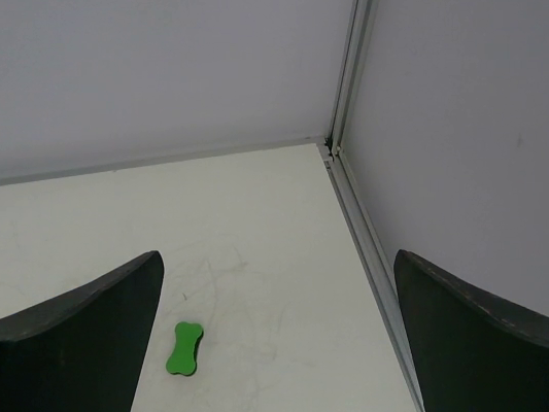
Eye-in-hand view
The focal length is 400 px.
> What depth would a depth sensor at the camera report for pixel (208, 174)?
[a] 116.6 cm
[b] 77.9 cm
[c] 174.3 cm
[b]
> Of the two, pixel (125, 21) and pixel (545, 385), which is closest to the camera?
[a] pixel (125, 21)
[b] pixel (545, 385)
[b]
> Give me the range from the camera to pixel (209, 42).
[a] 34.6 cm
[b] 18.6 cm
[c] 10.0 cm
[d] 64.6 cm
[d]
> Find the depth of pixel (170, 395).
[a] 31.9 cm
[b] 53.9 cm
[b]
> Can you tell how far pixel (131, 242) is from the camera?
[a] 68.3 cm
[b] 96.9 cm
[a]
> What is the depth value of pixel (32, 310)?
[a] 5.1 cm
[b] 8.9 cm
[b]
